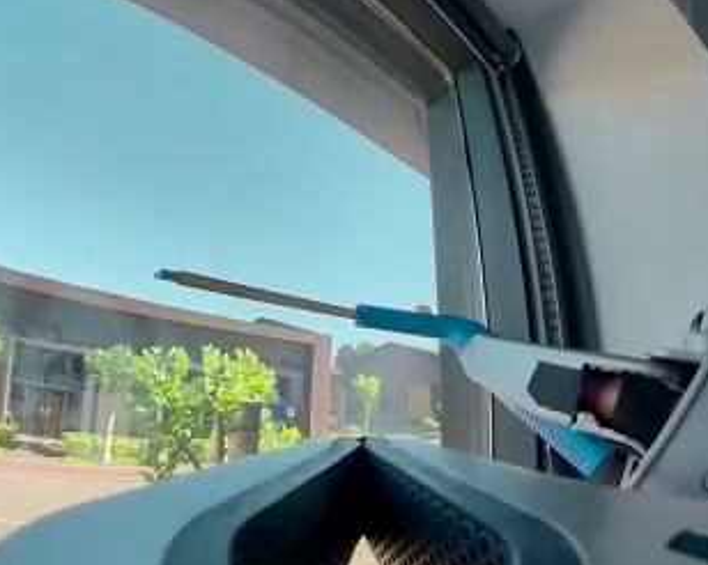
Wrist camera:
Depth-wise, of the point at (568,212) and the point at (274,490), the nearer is the point at (274,490).
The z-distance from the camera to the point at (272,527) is 6.7 cm.
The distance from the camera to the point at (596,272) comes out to 38.8 cm.
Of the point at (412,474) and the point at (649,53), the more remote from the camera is the point at (649,53).
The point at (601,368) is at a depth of 12.0 cm.
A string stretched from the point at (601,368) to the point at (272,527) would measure 13.0 cm.
